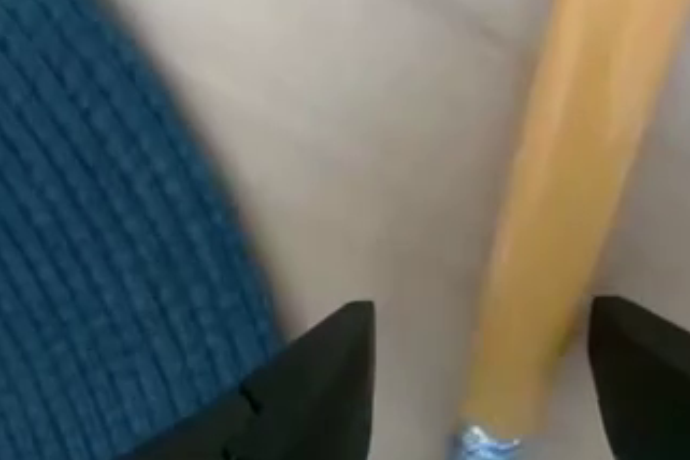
To reach the orange-handled metal spoon seen at (583, 138), how far do I go left or right, up or down, forward or back? [cm] Answer in a sentence.
The fingertips will meet the orange-handled metal spoon seen at (583, 138) after a gripper-frame move of 1.2 cm right, 3.2 cm up and 0.6 cm back.
